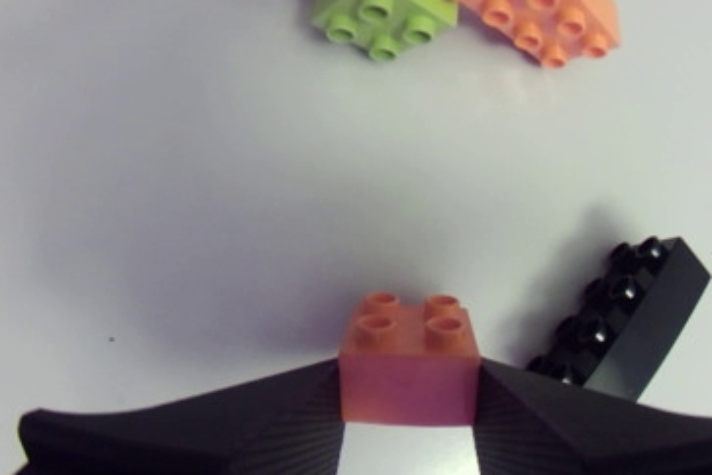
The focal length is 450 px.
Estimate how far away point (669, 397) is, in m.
0.146
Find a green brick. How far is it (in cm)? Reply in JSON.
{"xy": [381, 10], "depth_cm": 11.0}
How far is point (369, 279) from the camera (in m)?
0.133
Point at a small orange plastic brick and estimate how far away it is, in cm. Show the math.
Position in the image: (406, 358)
Edges: (338, 357), (479, 362)
Size in the image = sqrt((479 - 338)^2 + (362 - 357)^2) = 141 px
True size: about 3.3 cm
Depth = focal length * true size / size in the image = 450 * 3.3 / 141 = 10.5 cm
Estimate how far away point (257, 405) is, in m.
0.061
